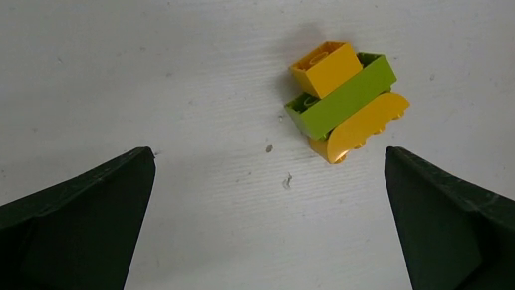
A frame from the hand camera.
In the left-right direction, the lime green lego seen at x=315, y=117 is displaced from the claw by 0.026 m right.
The along-axis distance from the fingertips to the lime green lego seen at x=315, y=117 works out to 0.060 m.
